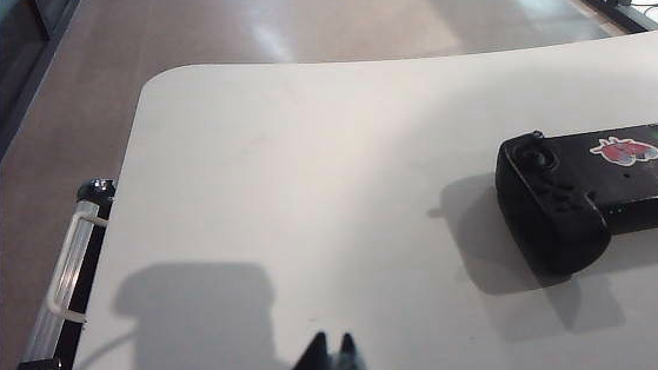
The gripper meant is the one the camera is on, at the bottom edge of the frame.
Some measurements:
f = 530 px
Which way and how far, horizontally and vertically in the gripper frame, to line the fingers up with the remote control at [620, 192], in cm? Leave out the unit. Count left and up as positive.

[-17.0, -13.2]

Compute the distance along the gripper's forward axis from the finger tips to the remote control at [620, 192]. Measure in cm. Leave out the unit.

24.2

